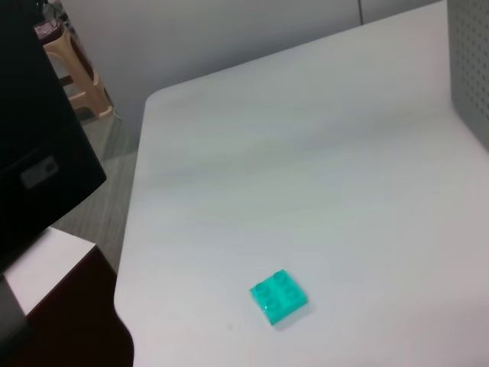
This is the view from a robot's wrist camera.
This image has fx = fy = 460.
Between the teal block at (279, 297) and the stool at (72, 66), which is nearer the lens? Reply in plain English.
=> Of the stool at (72, 66) and the teal block at (279, 297), nearest the camera position is the teal block.
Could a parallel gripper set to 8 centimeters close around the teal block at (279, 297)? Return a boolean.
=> true
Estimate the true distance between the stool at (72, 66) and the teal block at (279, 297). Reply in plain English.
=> As the crow flies, the stool at (72, 66) to the teal block at (279, 297) is 227.2 centimeters.
